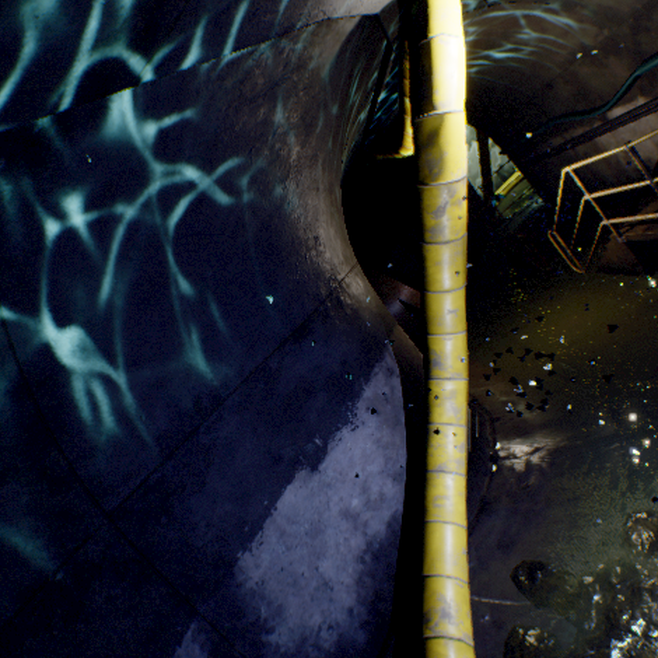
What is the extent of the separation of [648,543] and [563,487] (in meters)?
1.15

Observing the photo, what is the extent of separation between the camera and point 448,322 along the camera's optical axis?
14.6 feet

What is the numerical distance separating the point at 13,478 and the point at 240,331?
6.55 ft

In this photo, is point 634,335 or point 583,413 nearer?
point 583,413

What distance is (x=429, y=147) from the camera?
3853mm

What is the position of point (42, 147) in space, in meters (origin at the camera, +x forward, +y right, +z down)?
(2.09, -1.34, -0.84)

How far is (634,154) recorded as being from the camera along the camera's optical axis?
5.55 metres

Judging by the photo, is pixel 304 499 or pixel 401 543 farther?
pixel 401 543

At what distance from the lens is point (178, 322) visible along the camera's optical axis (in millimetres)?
3355

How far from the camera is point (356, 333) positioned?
488cm

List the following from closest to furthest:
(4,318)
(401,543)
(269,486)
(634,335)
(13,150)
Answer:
(13,150), (4,318), (269,486), (401,543), (634,335)

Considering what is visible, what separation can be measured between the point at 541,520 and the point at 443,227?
2.99 m

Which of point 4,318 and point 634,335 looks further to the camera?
point 634,335

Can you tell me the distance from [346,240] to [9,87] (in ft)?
14.0

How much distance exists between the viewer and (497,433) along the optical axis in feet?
18.9

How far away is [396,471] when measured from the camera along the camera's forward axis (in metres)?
4.50

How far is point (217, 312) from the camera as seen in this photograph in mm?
3676

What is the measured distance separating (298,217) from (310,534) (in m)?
2.92

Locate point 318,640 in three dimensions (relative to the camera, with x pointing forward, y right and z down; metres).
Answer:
(3.39, -0.09, 2.52)

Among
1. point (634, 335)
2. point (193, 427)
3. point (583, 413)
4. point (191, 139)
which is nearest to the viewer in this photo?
point (191, 139)

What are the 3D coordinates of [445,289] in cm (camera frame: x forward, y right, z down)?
(435, 108, -35)

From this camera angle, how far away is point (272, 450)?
12.5 ft

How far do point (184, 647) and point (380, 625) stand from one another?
182cm
